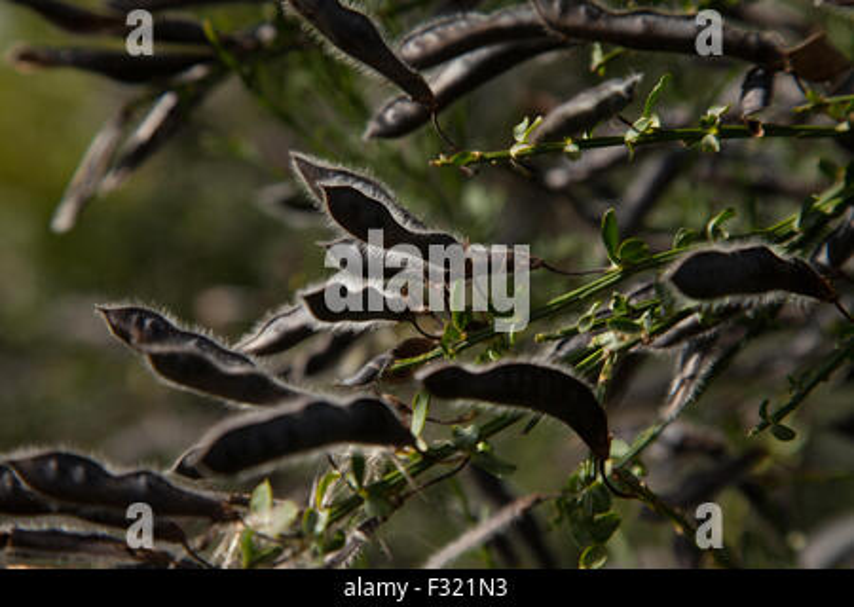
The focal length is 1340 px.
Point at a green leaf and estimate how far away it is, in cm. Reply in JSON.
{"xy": [612, 236], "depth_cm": 26.5}
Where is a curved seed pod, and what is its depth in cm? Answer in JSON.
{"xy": [293, 435], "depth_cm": 22.5}
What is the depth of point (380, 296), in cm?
26.2
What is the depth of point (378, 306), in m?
0.262
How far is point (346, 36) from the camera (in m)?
0.261
